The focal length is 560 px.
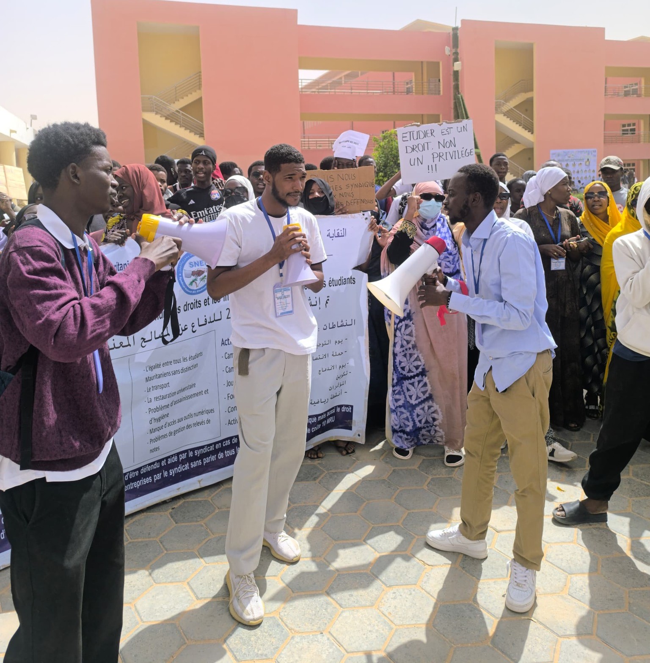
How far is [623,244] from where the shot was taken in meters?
2.76

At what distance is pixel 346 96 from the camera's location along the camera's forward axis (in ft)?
85.3

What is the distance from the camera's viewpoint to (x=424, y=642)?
232cm

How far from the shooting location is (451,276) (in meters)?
3.90

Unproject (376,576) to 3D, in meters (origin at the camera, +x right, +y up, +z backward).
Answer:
(0.25, -1.20, -2.76)

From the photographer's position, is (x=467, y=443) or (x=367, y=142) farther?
(x=367, y=142)

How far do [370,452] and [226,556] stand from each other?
155cm

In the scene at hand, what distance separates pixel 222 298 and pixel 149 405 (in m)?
0.80

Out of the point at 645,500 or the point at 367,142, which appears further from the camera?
the point at 367,142

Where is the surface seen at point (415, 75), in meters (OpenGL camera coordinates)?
(4.65, 13.10, -28.80)

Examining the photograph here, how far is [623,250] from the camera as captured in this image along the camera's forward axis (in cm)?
276

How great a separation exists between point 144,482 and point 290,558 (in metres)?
1.06

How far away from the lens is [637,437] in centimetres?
297

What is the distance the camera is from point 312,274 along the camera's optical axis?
2445mm

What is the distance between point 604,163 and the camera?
5.75 meters

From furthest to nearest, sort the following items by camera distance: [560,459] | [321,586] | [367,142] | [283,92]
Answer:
[283,92] → [367,142] → [560,459] → [321,586]

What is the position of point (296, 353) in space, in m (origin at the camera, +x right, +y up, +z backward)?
(-0.13, -0.10, -2.55)

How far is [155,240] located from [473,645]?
2.01m

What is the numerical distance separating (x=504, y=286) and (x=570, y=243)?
2.20 meters

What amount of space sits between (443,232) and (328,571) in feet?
7.54

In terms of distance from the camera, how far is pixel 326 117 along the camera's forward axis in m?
27.1

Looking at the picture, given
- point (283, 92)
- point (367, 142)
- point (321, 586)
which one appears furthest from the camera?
point (283, 92)

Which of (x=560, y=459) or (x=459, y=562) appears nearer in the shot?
(x=459, y=562)
